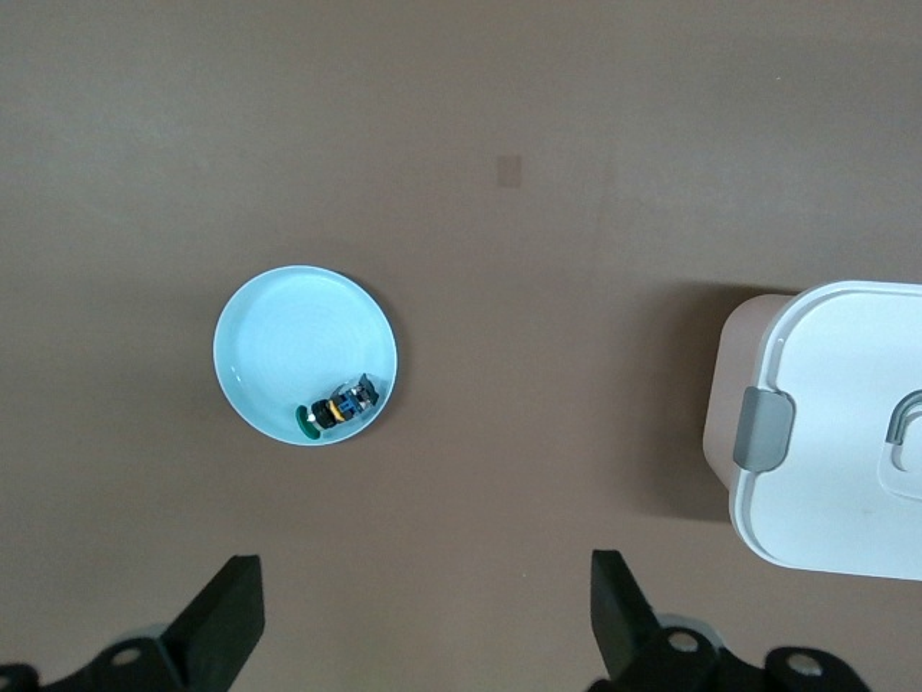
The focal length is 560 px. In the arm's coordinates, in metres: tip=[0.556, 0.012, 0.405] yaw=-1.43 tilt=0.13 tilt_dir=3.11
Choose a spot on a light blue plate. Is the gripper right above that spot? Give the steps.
Light blue plate: at (287, 348)
Spot straight below the gripper: (463, 326)
Offset right in the image ≈ -0.181 m
Offset up in the image ≈ -0.019 m
Image right, in the arm's axes = (cos(yaw), sin(yaw)) = (cos(-1.43), sin(-1.43)) = (0.140, -0.990)
Image up, in the arm's axes = (-sin(yaw), cos(yaw)) = (0.990, 0.140)
Move = offset right × image right + offset up × image up = -0.181 × (0.140, -0.990) + (-0.019) × (0.990, 0.140) = (-0.044, 0.177) m
Goal = tip + move = (0.556, 0.012) + (-0.044, 0.177) = (0.512, 0.189) m
Distance to move = √((-0.044)² + 0.177²) = 0.182 m
Lined up (within 0.02 m)? 0.182 ≥ 0.02, so no
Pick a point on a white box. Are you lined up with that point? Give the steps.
White box: at (837, 434)
Spot straight below the gripper: (463, 326)
Offset right in the image ≈ 0.290 m
Offset up in the image ≈ -0.064 m
Image right, in the arm's axes = (cos(yaw), sin(yaw)) = (cos(-1.43), sin(-1.43)) = (0.140, -0.990)
Image up, in the arm's axes = (-sin(yaw), cos(yaw)) = (0.990, 0.140)
Move = offset right × image right + offset up × image up = 0.290 × (0.140, -0.990) + (-0.064) × (0.990, 0.140) = (-0.023, -0.296) m
Goal = tip + move = (0.556, 0.012) + (-0.023, -0.296) = (0.533, -0.284) m
Distance to move = √((-0.023)² + (-0.296)²) = 0.297 m
Lined up (within 0.02 m)? 0.297 ≥ 0.02, so no
